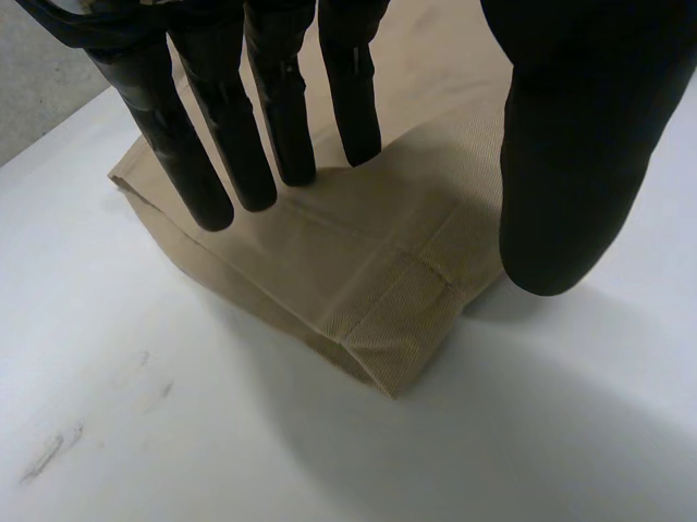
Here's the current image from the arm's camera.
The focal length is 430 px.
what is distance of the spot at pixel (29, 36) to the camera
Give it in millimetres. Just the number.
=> 534
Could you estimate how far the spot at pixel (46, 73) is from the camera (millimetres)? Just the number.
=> 556
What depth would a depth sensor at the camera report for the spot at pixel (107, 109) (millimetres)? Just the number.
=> 508
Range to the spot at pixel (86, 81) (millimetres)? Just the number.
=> 586
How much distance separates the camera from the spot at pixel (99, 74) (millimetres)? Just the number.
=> 592
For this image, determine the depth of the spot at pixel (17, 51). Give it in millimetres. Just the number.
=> 533
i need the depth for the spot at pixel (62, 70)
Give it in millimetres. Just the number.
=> 565
